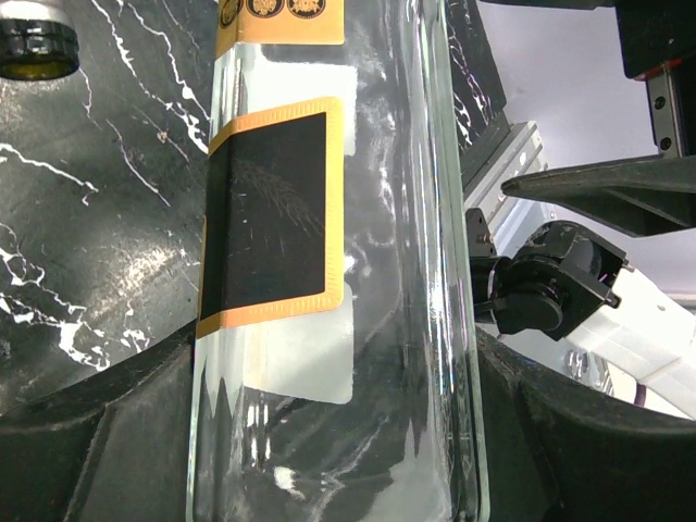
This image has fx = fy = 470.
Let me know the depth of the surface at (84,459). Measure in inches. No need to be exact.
about 3 in
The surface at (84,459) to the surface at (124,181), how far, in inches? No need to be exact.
about 8 in
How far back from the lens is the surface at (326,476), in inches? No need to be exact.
about 4 in
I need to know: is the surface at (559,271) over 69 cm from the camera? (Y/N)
N
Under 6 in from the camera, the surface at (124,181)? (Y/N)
N
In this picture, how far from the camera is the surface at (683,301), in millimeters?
about 637 mm
